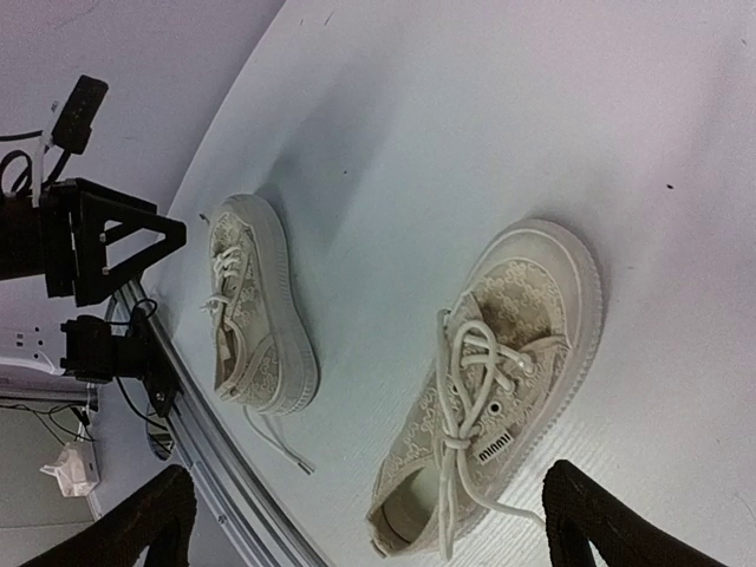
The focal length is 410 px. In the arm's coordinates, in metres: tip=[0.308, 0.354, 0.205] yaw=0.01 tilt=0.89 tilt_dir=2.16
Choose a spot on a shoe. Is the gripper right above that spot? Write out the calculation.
Shoe: pixel (266, 369)
Going straight down, the gripper lands at: (518, 424)
Offset right in the picture ~ -0.212 m
Offset up in the picture ~ 0.039 m
Picture right, in the arm's axes = (cos(yaw), sin(yaw)) = (cos(0.01), sin(0.01)) = (1.000, 0.010)
Picture up, in the arm's axes = (-sin(yaw), cos(yaw)) = (-0.010, 1.000)
Move = offset right * picture right + offset up * picture up = -0.212 * (1.000, 0.010) + 0.039 * (-0.010, 1.000) = (-0.212, 0.037) m
Target = tip + move = (0.308, 0.354) + (-0.212, 0.037) = (0.096, 0.391) m
Length of the move = sqrt((-0.212)**2 + 0.037**2) = 0.215 m
Lined up (within 0.02 m)? 0.215 >= 0.02, so no
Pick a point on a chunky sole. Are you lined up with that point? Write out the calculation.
Chunky sole: pixel (298, 365)
Going straight down, the gripper lands at: (518, 424)
Offset right in the picture ~ -0.205 m
Offset up in the picture ~ 0.044 m
Picture right, in the arm's axes = (cos(yaw), sin(yaw)) = (cos(0.01), sin(0.01)) = (1.000, 0.010)
Picture up, in the arm's axes = (-sin(yaw), cos(yaw)) = (-0.010, 1.000)
Move = offset right * picture right + offset up * picture up = -0.205 * (1.000, 0.010) + 0.044 * (-0.010, 1.000) = (-0.205, 0.042) m
Target = tip + move = (0.308, 0.354) + (-0.205, 0.042) = (0.103, 0.396) m
Length of the move = sqrt((-0.205)**2 + 0.042**2) = 0.209 m
Lined up (within 0.02 m)? 0.209 >= 0.02, so no
